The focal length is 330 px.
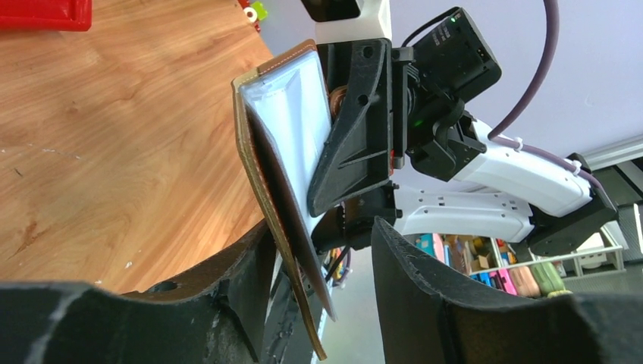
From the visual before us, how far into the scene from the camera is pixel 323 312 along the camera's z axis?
0.491 metres

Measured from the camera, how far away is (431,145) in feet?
1.047

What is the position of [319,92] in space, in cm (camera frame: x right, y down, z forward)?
(-0.5, -5.6, 20.0)

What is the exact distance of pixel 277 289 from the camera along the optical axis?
427 mm

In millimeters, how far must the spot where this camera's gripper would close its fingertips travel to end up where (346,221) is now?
319

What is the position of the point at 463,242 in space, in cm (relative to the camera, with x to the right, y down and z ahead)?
(173.4, 72.8, 416.2)

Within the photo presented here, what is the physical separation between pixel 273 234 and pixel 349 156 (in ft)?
0.365

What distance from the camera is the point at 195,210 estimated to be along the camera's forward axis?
35.6 centimetres

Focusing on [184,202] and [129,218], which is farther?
[184,202]

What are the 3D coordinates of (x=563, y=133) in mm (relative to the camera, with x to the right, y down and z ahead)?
(494, -107, 678)

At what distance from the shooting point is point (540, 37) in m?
0.576

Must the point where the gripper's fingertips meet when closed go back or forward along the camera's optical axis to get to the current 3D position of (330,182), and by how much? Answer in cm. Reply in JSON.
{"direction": "forward", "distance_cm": 5.6}

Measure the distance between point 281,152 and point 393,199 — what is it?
31.7cm

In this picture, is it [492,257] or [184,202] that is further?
[492,257]

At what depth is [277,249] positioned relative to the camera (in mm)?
134

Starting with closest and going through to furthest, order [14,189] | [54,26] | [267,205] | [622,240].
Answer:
[267,205] < [14,189] < [54,26] < [622,240]

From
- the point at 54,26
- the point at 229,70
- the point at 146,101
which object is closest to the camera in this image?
the point at 54,26

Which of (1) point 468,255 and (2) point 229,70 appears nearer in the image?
(2) point 229,70

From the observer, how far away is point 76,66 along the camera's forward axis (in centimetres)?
29.5

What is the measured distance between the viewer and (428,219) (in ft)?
1.493

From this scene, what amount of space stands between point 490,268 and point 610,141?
3852mm

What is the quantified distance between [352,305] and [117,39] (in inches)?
20.00

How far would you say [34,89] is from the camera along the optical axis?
0.852ft

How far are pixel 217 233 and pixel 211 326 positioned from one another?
0.331m

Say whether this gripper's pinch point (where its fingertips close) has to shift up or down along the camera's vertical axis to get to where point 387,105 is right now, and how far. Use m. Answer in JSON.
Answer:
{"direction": "up", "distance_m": 0.073}

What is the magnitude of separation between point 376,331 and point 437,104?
1.577ft

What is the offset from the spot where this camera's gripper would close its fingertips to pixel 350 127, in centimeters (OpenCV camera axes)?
(1.6, -5.5, 6.2)
